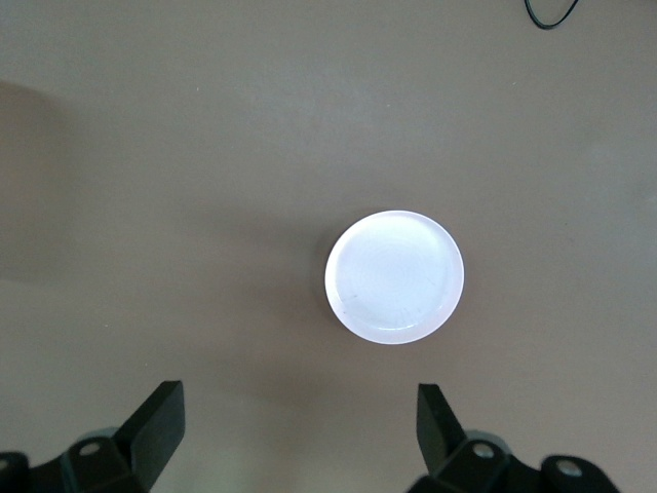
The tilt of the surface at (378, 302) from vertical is 90°.
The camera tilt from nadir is 12°.
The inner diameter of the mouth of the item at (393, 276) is 17.1 centimeters.
